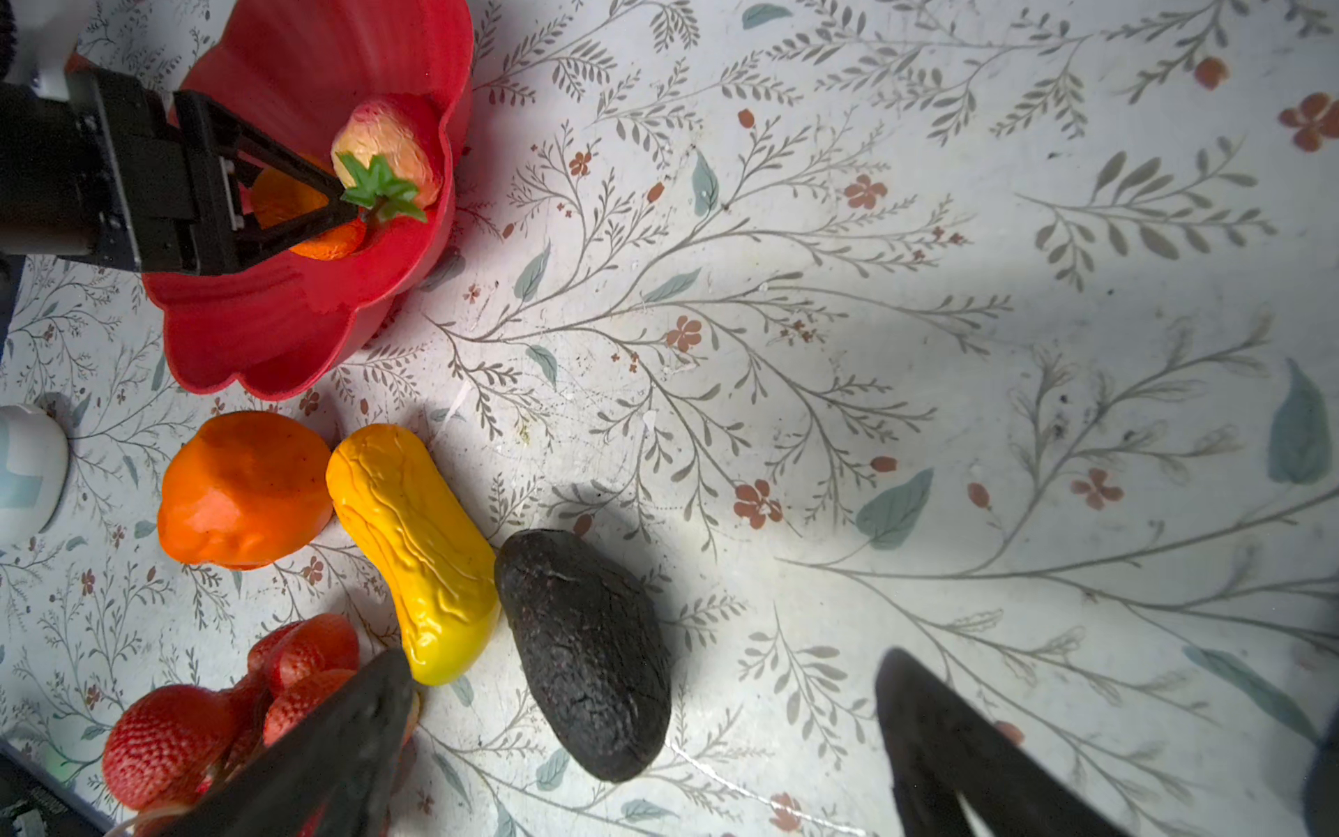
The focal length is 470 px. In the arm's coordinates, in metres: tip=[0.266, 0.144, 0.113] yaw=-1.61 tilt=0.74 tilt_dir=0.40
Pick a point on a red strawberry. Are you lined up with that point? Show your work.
Red strawberry: at (174, 734)
Where the gripper would land if it went straight down: (733, 589)
Gap right in the image ≈ -0.190 m
Gap up in the image ≈ -0.045 m
Image right, in the arm's axes = (cos(yaw), sin(yaw)) = (cos(-1.61), sin(-1.61)) = (-0.039, -0.999)
Image up, in the arm's axes = (-sin(yaw), cos(yaw)) = (0.999, -0.039)
Move = gap right × image right + gap up × image up = -0.190 × (-0.039, -0.999) + (-0.045) × (0.999, -0.039) = (-0.038, 0.192) m
Goal = tip + move = (0.266, 0.144) + (-0.038, 0.192) = (0.228, 0.336) m
Distance to move = √((-0.038)² + 0.192²) = 0.196 m
Lined up (within 0.02 m)? 0.196 ≥ 0.02, so no
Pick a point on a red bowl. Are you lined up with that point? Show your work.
Red bowl: at (267, 326)
Where the gripper would land if it went straight down: (733, 589)
Gap right in the image ≈ -0.279 m
Gap up in the image ≈ 0.134 m
Image right, in the arm's axes = (cos(yaw), sin(yaw)) = (cos(-1.61), sin(-1.61)) = (-0.039, -0.999)
Image up, in the arm's axes = (-sin(yaw), cos(yaw)) = (0.999, -0.039)
Move = gap right × image right + gap up × image up = -0.279 × (-0.039, -0.999) + 0.134 × (0.999, -0.039) = (0.145, 0.273) m
Goal = tip + move = (0.266, 0.144) + (0.145, 0.273) = (0.411, 0.417) m
Distance to move = √(0.145² + 0.273²) = 0.309 m
Lined up (within 0.02 m)? 0.309 ≥ 0.02, so no
